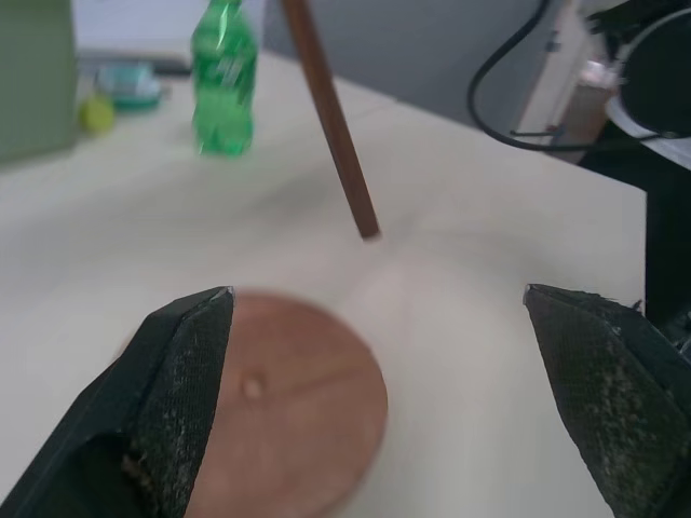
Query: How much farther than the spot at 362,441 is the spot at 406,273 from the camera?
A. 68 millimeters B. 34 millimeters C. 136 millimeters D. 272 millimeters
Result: C. 136 millimeters
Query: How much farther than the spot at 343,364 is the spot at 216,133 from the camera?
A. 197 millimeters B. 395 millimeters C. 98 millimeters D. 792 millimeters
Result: A. 197 millimeters
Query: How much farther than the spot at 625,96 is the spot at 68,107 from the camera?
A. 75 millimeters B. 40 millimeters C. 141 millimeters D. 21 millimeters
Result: C. 141 millimeters
